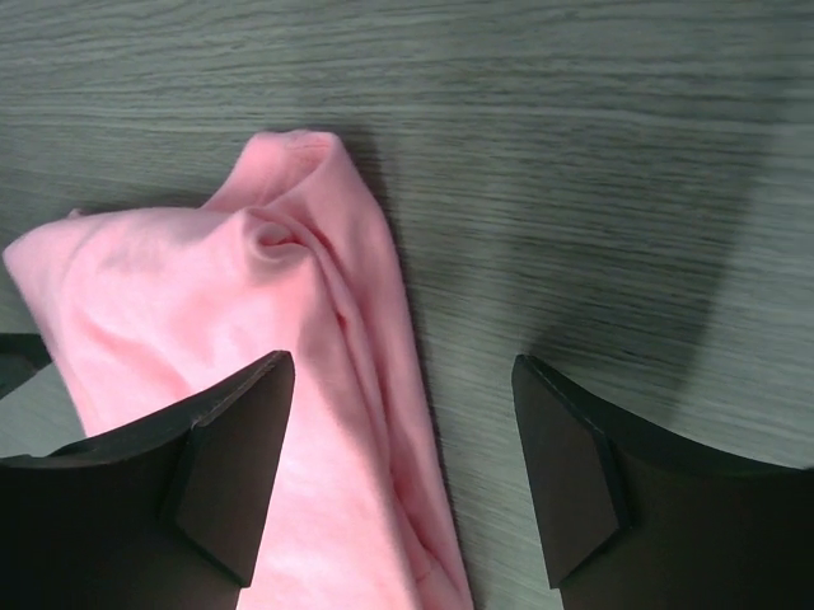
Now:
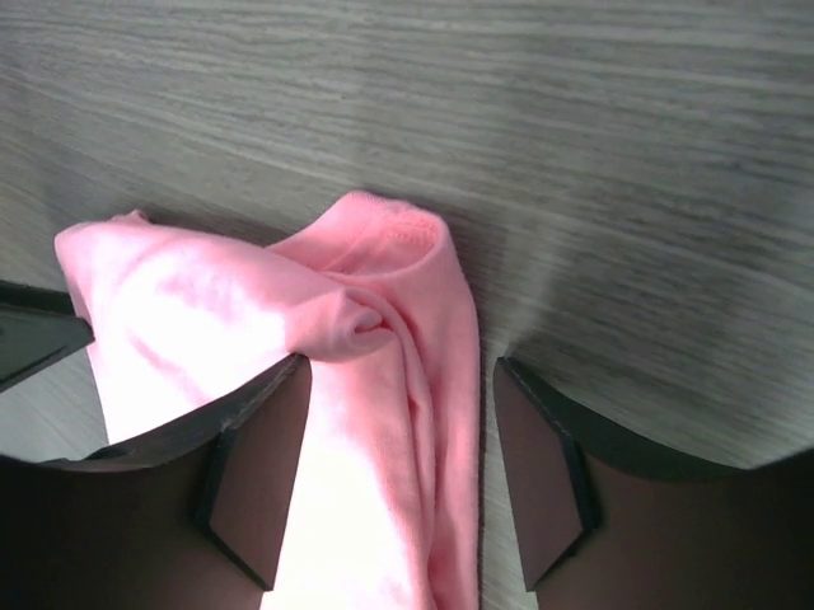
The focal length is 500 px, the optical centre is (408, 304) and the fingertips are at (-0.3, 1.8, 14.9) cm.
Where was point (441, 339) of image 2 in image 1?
[356, 249]
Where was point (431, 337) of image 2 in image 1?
[344, 247]
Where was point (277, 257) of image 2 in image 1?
[200, 211]
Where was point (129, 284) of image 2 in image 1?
[73, 272]
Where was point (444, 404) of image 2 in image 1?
[375, 317]
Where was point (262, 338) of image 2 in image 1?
[188, 277]
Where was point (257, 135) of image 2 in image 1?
[168, 106]
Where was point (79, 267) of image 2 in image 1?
[29, 271]
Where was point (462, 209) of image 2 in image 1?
[356, 125]
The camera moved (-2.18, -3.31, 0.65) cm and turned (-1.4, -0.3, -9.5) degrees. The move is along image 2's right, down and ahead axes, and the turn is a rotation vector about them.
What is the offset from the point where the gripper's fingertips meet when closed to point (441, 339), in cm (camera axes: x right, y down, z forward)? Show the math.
Same point in image 1: (356, 249)
Lens distortion: small
Corrected for the turn = (356, 249) rotated by (1.4, 0.3, 9.5) degrees = (369, 229)
Disparity in y = 229 - 339 = -110 px
Pixels from centre = 229 - 304 = -75 px
Depth = (focal length × move down - pixels from centre × move ahead) / disparity = (500 × (-3.31) - (-75) × 0.65) / (-110) = (-1655 - (-48.75)) / (-110) = -1606.25 / (-110) = 14.6 cm
Right of the camera = (x - centre x) × depth / focal length = (441 - 408) × 14.6 / 500 = 1.0 cm
Down from the camera = (y - centre y) × depth / focal length = (339 - 304) × 14.6 / 500 = 1.0 cm
From the fingertips = (right, down, depth) - fingertips = (1.0, 1.0, 14.6) - (-0.3, 1.8, 14.9) = (1.3, -0.8, -0.3) cm
If I closed now, would that point be between the fingertips? yes
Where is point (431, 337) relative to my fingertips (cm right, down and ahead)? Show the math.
Same point in image 1: (344, 247)
Lens distortion: small
Corrected for the turn = (344, 247) rotated by (1.4, 0.3, 9.5) degrees = (358, 225)
Disparity in y = 225 - 337 = -112 px
Pixels from centre = 225 - 304 = -79 px
Depth = (focal length × move down - pixels from centre × move ahead) / disparity = (500 × (-3.31) - (-79) × 0.65) / (-112) = (-1655 - (-51.35)) / (-112) = -1603.65 / (-112) = 14.3 cm
Right of the camera = (x - centre x) × depth / focal length = (431 - 408) × 14.3 / 500 = 0.7 cm
Down from the camera = (y - centre y) × depth / focal length = (337 - 304) × 14.3 / 500 = 0.9 cm
From the fingertips = (right, down, depth) - fingertips = (0.7, 0.9, 14.3) - (-0.3, 1.8, 14.9) = (1.0, -0.9, -0.6) cm
If I closed now, would that point be between the fingertips? yes
